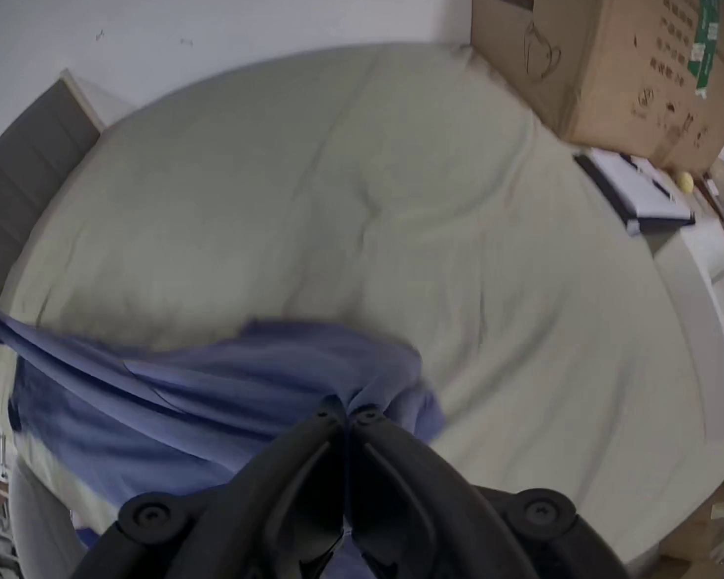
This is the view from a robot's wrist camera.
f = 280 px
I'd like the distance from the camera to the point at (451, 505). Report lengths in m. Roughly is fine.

About 0.05 m.

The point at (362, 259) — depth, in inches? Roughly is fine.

About 11 in.

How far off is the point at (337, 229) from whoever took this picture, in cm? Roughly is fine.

About 30 cm.

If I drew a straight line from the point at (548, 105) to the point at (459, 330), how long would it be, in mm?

About 476 mm.

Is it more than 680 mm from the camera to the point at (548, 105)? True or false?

False.

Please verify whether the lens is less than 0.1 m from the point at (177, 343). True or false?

False.

